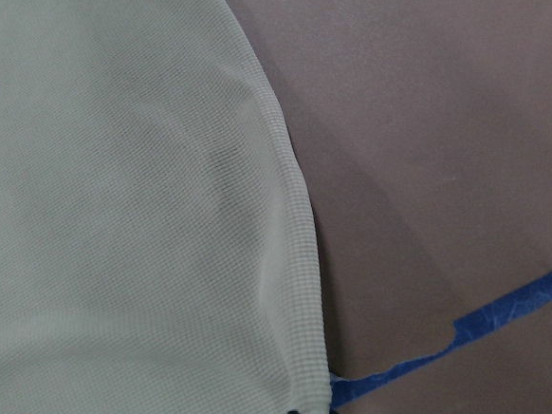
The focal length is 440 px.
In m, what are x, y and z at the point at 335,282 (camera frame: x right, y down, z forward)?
(0.026, 0.034, 0.196)

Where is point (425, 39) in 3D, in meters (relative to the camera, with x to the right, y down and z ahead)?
(0.070, -0.078, 0.204)

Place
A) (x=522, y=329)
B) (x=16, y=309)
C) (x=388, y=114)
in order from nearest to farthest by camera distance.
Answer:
1. (x=522, y=329)
2. (x=388, y=114)
3. (x=16, y=309)

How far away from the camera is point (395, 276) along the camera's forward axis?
0.189 meters

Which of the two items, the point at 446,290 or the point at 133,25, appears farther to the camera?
the point at 133,25

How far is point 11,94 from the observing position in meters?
0.266

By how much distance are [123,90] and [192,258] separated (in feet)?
0.343

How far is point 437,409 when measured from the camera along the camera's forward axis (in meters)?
0.177

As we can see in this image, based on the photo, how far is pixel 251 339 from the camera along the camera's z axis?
0.635ft

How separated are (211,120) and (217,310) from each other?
9.4 centimetres

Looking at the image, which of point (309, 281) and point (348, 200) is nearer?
point (309, 281)

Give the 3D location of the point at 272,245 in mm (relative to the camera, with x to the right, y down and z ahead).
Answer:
(-1, 17, 198)

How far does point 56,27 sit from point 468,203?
0.254 m

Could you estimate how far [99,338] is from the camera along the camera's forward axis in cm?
21.6

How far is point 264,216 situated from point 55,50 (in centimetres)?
17.0

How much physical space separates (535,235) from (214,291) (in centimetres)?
13.9

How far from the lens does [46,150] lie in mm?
252

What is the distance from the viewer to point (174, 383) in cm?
20.2

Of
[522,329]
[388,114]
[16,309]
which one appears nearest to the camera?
[522,329]

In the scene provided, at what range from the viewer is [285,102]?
0.217 meters

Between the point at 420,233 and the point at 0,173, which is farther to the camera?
the point at 0,173

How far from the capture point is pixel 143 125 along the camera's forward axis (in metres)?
0.236

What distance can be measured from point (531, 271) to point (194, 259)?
0.146 metres
